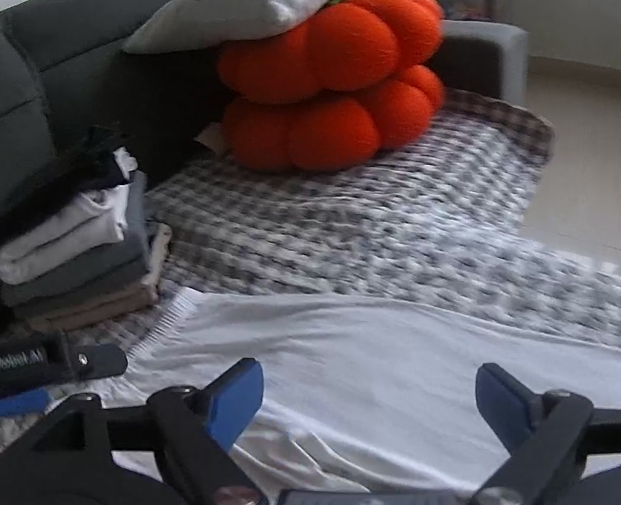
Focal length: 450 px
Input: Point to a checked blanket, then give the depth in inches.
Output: column 365, row 234, 20.8 inches
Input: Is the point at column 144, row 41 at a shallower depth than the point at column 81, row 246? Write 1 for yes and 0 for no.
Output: 0
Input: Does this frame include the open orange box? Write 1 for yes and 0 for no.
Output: 0
